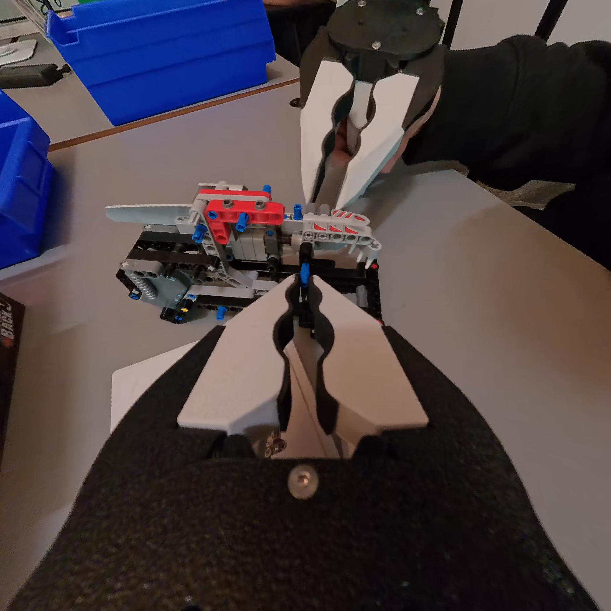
How far apart are the partly built lego model at (248, 251) and the grey table at (463, 297) in real space, point to point? 162mm
Camera distance of the grey table at (463, 297)? 195mm
What is the distance between the camera and the spot at pixel (183, 255)? 152mm
